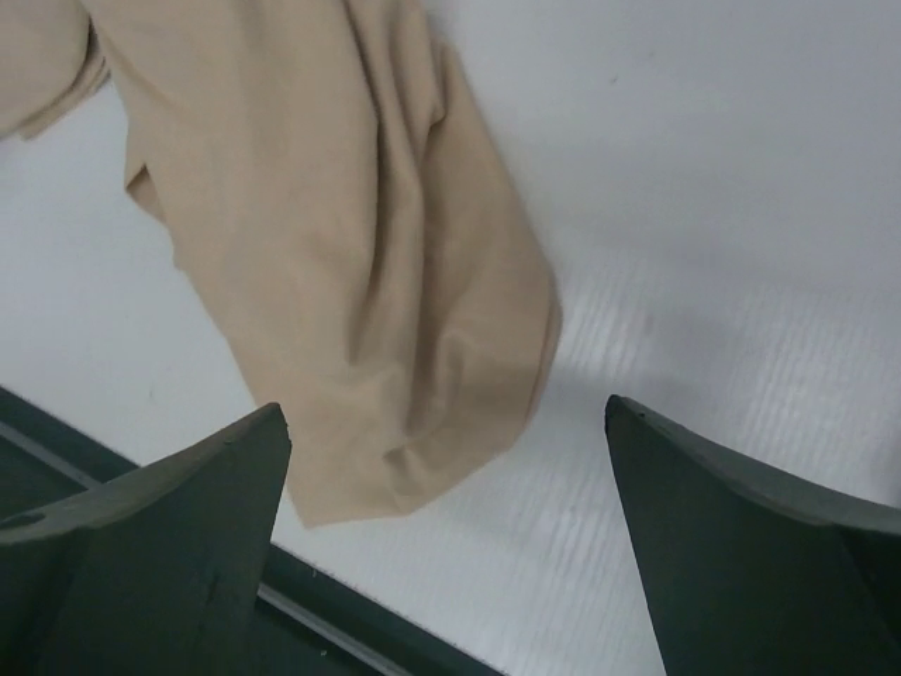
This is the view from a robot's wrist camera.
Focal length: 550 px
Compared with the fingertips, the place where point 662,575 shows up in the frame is lower.
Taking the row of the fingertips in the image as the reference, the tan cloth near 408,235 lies above it.
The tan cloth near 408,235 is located 11.8 cm from the end effector's fingertips.
